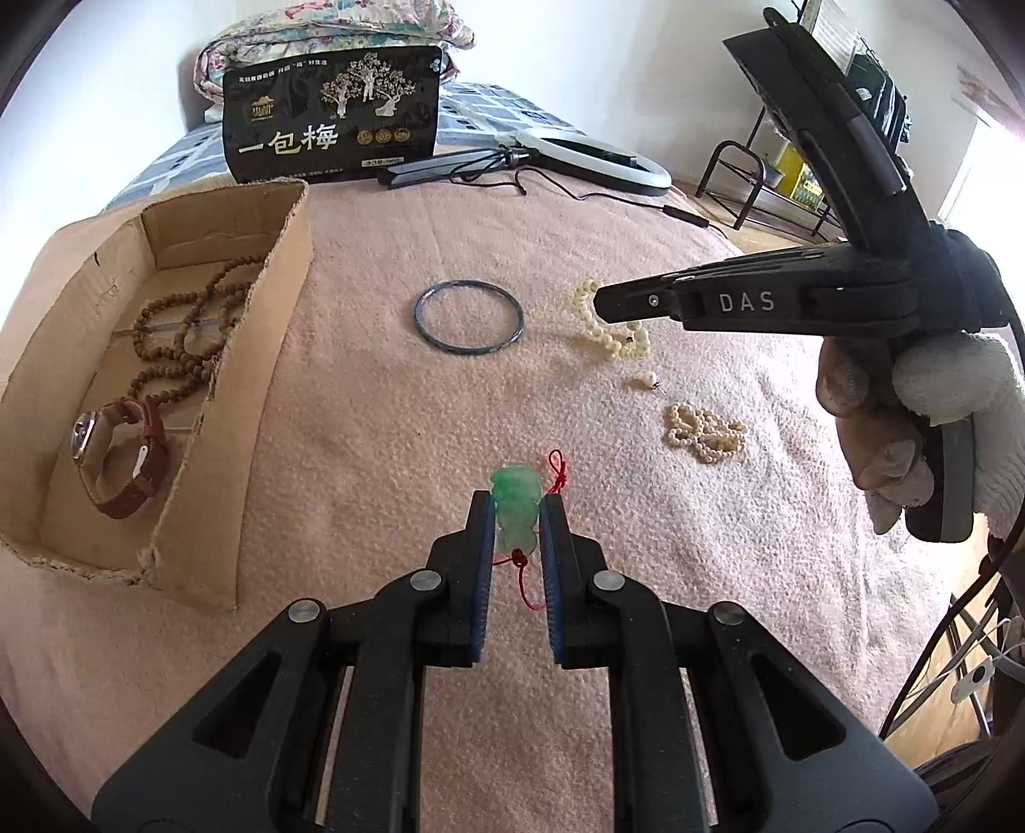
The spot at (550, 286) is 0.0 centimetres above the bed.
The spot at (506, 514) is 4.8 centimetres above the bed.
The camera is 16.0 centimetres above the bed.
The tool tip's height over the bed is 3.8 centimetres.
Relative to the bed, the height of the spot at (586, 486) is 0.0 centimetres.
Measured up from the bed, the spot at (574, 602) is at 8.0 centimetres.
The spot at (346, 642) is 7.4 centimetres above the bed.
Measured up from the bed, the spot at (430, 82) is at 11.2 centimetres.
